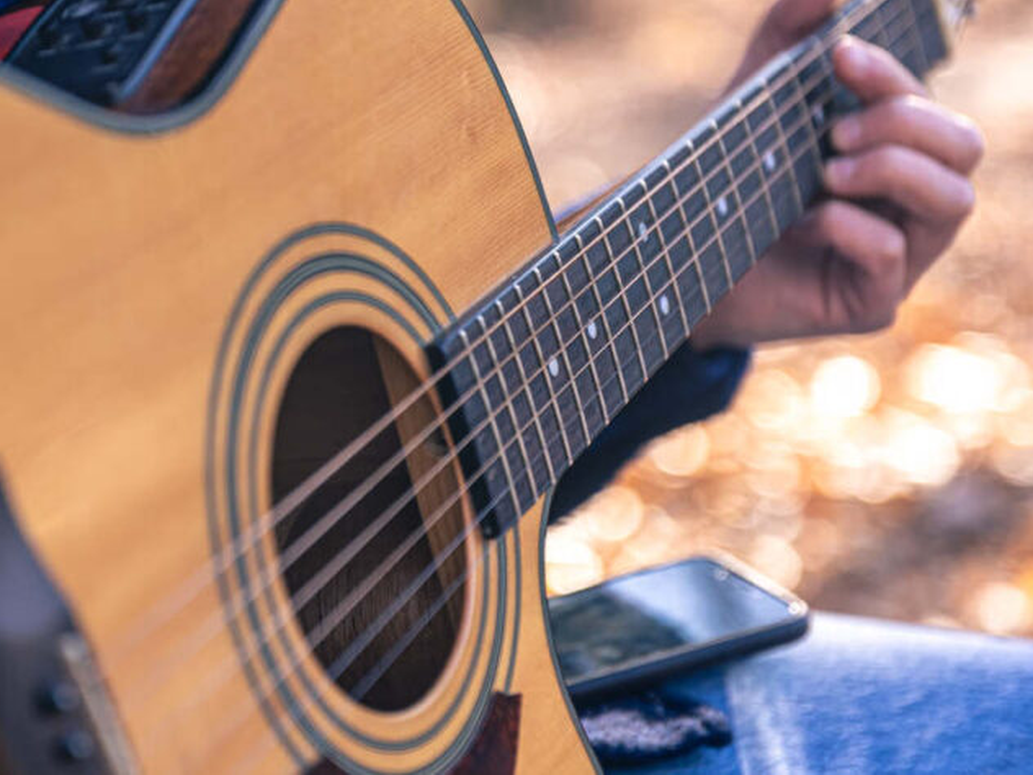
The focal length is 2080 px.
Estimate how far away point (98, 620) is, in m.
0.545
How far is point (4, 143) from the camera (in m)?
0.550
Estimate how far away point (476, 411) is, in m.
0.665
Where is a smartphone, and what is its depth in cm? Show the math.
Position in the image: (667, 623)
Endpoints: (554, 645), (801, 599)
Size in pixels = √((801 − 554)² + (645 − 599)²) = 251 px
Real size ≈ 10.0 cm
Distance from the camera = focal length × real size ÷ size in pixels = 2080 × 10.0 ÷ 251 = 82.9 cm
